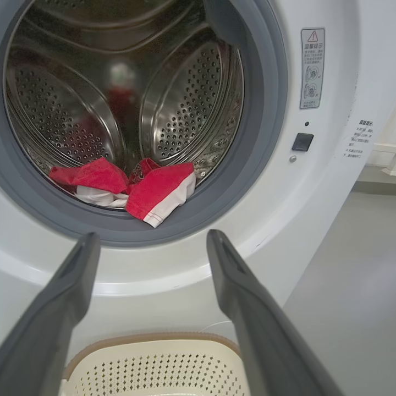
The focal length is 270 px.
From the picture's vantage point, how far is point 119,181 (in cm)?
40.1

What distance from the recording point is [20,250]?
32.8 centimetres

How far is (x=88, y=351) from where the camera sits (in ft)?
1.318

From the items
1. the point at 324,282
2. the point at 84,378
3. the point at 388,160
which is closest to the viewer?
the point at 84,378

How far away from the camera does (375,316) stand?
76.8 cm

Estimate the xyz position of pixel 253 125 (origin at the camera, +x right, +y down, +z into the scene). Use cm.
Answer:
(6.8, -8.9, 34.0)

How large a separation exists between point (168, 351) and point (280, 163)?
362 mm

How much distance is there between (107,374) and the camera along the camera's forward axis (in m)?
0.442

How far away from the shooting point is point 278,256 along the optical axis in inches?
17.30

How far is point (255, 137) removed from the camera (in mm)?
337

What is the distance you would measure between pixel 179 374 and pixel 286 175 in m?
0.402

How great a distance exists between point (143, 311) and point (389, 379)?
0.569 m

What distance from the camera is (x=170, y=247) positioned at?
39.9 centimetres

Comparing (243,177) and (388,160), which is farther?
(388,160)

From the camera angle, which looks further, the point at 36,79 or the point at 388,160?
the point at 388,160

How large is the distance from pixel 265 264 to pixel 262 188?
13.3 centimetres

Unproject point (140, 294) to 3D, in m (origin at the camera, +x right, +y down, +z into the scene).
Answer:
(-0.089, 0.150, 0.408)
